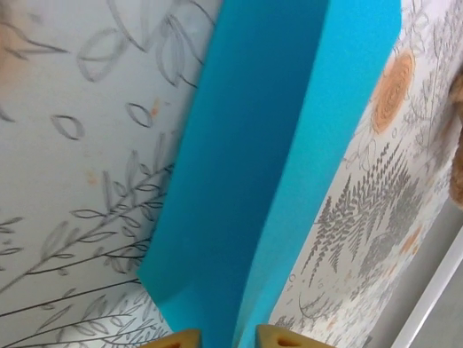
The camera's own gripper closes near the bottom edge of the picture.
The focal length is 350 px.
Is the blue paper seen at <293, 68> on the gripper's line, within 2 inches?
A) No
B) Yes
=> A) No
